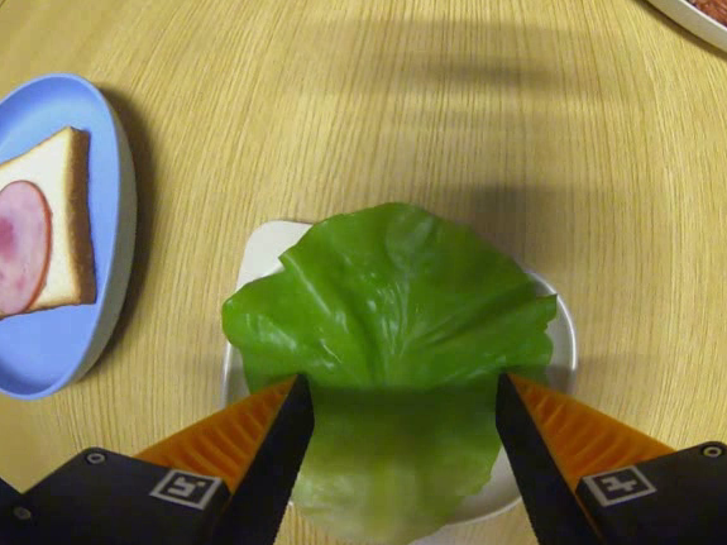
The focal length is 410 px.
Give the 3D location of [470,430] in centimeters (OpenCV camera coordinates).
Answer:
(3.9, 7.1, 14.5)

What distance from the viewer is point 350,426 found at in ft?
0.484

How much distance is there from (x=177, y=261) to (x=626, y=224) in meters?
0.214

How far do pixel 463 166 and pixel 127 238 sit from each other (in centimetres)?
16.1

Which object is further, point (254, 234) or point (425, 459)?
point (254, 234)

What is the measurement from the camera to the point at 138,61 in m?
0.208

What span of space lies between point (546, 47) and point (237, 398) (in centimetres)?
25.3

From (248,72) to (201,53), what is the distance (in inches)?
1.67

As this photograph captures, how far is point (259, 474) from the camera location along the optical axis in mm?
97

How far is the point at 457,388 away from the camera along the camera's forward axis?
0.146m

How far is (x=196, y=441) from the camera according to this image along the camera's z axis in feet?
0.345

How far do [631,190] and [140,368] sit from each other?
0.862ft

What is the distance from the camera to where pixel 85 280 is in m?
0.179

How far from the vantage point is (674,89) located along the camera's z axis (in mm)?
160

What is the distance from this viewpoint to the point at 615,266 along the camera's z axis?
16.2cm

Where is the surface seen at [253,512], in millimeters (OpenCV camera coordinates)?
(-29, 71, 86)

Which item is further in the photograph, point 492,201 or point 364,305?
point 492,201

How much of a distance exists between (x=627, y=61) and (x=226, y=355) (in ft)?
0.885

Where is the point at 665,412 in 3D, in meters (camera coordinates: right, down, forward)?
(0.141, 0.085, 0.151)

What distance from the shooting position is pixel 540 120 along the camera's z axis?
0.172 meters

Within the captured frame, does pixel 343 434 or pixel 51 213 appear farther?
pixel 51 213
